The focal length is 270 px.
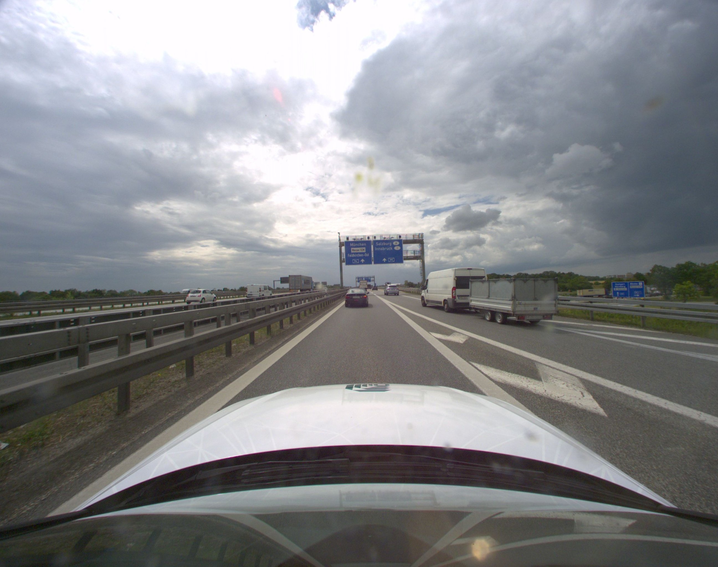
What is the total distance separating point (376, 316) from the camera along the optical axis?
13.1 metres

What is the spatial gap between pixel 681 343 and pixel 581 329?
2.30 meters

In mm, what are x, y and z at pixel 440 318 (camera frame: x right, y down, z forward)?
(3440, 1615, 12105)

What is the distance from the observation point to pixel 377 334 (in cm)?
833

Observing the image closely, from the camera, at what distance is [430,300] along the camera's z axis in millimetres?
17290

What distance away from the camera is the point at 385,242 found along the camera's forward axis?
1851 inches

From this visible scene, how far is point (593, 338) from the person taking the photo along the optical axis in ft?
24.9

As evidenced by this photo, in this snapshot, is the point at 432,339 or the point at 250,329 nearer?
the point at 250,329

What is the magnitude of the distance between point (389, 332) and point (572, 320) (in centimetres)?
854

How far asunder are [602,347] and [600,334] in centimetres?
233

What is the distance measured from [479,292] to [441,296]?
3.02 metres

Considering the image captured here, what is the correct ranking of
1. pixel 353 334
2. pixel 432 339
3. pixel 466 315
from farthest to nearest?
pixel 466 315 → pixel 353 334 → pixel 432 339

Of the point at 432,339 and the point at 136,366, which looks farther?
the point at 432,339

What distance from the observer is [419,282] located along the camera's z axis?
49.9m

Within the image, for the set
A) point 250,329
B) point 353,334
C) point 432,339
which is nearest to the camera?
point 250,329

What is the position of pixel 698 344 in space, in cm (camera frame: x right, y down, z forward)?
(845, 157, 680)

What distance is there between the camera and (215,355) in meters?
6.42

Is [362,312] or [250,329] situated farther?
[362,312]

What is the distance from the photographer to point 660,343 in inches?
272

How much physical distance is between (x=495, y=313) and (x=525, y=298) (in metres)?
1.94

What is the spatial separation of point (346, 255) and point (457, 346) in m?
41.1

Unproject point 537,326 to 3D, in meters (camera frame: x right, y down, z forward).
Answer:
(6.39, 1.61, 9.88)

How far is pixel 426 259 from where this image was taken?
47824 millimetres
